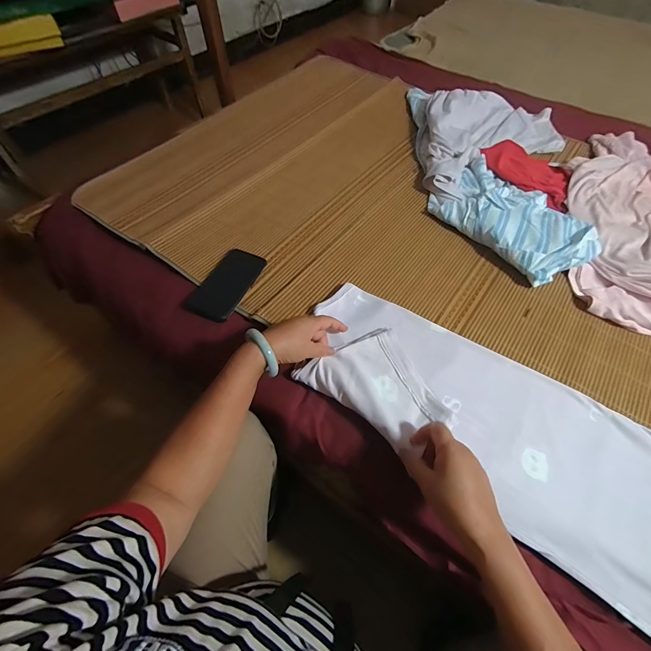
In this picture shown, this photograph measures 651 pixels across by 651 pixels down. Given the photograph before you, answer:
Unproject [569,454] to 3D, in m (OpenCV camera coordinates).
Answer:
(0.349, 0.185, 0.479)

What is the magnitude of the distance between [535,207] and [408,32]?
1.201m

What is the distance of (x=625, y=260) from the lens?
2.142ft

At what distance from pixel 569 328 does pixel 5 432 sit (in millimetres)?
1460

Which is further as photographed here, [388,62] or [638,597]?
[388,62]

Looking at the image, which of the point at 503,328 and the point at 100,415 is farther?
the point at 100,415

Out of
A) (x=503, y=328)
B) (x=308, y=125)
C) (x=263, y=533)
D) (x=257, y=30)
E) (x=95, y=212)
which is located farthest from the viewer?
(x=257, y=30)

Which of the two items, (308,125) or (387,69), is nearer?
(308,125)

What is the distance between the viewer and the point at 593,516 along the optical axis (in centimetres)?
43.8

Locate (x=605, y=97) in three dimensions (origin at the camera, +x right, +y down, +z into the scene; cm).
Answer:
(96.8, -78.9, 115.9)

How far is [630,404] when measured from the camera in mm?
538

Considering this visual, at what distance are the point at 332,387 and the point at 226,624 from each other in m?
0.287

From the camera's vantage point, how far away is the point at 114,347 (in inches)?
41.03

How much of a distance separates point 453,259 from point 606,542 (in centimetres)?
50.1

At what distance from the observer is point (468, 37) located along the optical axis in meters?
1.431

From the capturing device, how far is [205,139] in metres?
0.925

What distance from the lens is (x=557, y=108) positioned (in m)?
1.005

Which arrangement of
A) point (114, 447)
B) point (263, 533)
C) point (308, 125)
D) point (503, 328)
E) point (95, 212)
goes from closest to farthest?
1. point (263, 533)
2. point (503, 328)
3. point (95, 212)
4. point (308, 125)
5. point (114, 447)

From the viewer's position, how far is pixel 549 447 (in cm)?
48.5

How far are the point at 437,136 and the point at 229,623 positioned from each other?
99.7 cm

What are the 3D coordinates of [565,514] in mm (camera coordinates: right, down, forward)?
(315, 249, 440)

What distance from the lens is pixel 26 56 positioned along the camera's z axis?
117.4 cm

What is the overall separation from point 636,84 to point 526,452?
1.530 metres
